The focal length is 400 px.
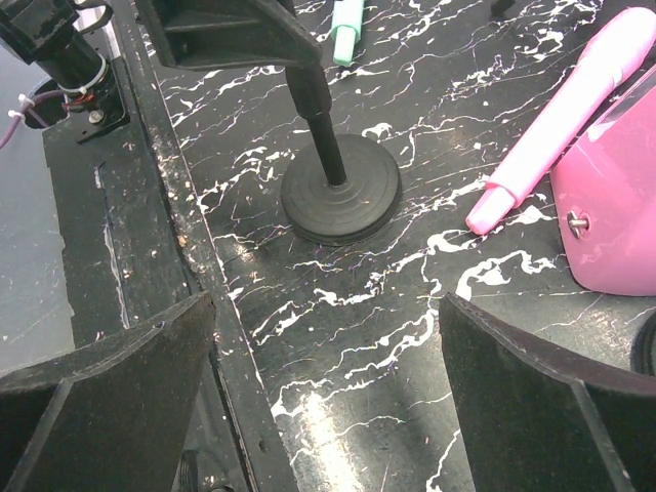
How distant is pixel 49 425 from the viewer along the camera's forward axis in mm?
63

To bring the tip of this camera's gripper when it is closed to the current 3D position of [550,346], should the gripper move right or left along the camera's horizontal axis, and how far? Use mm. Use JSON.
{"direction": "right", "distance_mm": 54}

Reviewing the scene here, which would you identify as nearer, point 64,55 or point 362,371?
point 362,371

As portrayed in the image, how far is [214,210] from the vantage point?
1.292ft

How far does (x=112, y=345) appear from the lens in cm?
9.3

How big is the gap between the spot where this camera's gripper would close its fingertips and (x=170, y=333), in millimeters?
57

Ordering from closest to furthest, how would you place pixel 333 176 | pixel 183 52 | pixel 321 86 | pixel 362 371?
pixel 183 52 < pixel 321 86 < pixel 362 371 < pixel 333 176

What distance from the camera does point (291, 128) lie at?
0.414 meters

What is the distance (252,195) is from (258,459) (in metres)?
0.231

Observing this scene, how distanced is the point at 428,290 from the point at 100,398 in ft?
0.886

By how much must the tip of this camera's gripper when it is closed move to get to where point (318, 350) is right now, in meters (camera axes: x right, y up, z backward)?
(-0.007, -0.059, -0.169)

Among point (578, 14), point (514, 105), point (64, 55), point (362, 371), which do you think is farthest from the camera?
point (64, 55)

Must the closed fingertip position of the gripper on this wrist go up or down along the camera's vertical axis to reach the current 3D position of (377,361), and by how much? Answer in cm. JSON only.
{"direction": "down", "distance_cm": 6.5}

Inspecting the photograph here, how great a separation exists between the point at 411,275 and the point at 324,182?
0.111 meters

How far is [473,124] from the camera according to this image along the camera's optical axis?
1.209 feet

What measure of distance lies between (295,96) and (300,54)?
45 millimetres

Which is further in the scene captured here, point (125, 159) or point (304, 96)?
point (125, 159)

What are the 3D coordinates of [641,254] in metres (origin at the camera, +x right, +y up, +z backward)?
(0.188, -0.003, -0.239)

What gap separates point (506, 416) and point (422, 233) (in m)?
0.254

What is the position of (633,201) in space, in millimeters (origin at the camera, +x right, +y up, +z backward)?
(176, 28, -228)

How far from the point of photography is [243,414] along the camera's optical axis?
0.315 metres

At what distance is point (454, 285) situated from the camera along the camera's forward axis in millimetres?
315

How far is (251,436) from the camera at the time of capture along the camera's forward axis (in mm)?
307

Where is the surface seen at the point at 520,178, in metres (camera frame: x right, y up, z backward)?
(0.147, 0.054, -0.306)

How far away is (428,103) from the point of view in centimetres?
38.9

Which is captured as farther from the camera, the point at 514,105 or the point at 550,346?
the point at 514,105

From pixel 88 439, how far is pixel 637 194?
27.5cm
